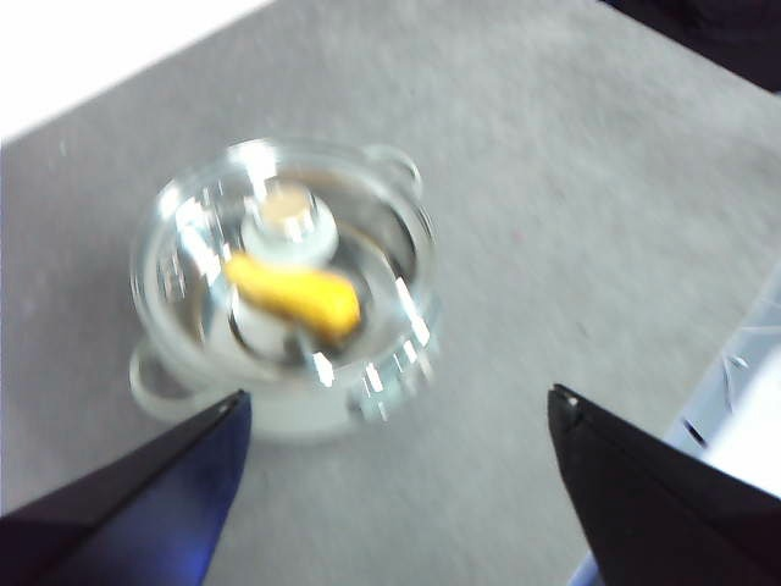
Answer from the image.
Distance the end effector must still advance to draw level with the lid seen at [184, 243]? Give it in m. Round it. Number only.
0.33

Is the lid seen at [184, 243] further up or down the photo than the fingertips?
up

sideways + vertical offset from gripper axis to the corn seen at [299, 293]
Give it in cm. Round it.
left by 9, down by 10

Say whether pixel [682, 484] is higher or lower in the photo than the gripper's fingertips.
lower

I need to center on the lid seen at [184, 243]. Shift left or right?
left

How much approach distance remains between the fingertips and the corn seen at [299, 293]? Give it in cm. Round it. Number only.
34

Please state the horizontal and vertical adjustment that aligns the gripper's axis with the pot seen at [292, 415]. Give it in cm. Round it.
left by 8, down by 17

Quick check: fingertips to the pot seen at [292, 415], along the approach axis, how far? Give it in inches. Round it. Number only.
10

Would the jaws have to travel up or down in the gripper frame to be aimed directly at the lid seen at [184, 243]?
down

